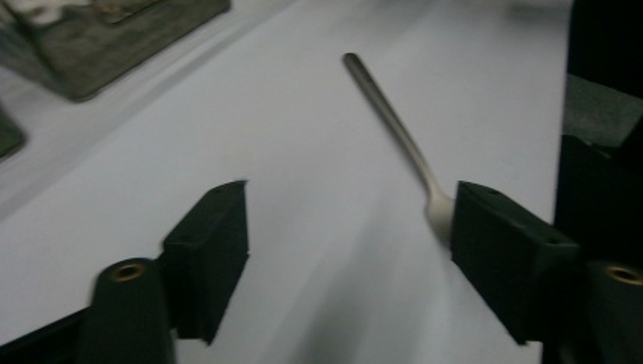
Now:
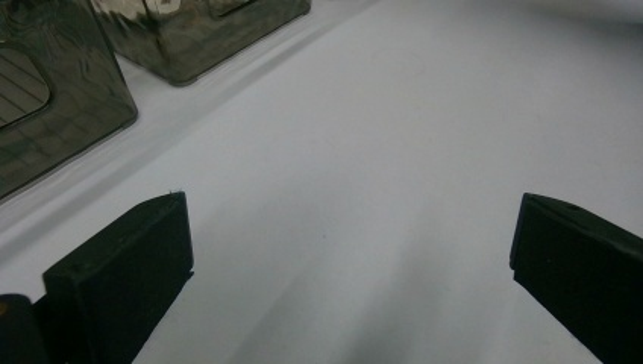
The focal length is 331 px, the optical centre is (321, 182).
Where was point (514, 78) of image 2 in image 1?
[439, 73]
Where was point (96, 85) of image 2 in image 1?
out of view
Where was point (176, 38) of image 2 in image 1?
[62, 52]
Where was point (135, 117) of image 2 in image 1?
[23, 141]
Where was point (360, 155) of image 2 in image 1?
[276, 167]
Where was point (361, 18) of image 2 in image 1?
[286, 14]
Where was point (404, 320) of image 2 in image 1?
[312, 344]
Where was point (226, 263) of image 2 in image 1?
hidden
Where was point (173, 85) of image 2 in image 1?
[72, 101]
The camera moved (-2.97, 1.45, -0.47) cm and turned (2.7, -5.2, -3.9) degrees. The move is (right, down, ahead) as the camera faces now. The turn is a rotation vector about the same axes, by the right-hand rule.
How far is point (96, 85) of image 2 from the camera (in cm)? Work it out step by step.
Match in image 1: out of view, so can't triangulate
Depth by eye ≈ 16.1 cm
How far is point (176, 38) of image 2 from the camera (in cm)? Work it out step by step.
Match in image 1: (62, 52)
Lens distortion: small
Corrected for the turn = (62, 52) rotated by (-2.7, 5.2, 3.9) degrees = (119, 62)
Shift in x = 119 - 176 = -57 px
Pixels from centre = 119 - 321 = -202 px
Depth = (focal length · move right - pixels from centre · move ahead) / shift = (331 · (-2.97) - (-202) · (-0.47)) / (-57) = (-983.07 - 94.94) / (-57) = -1078.01 / (-57) = 18.9 cm
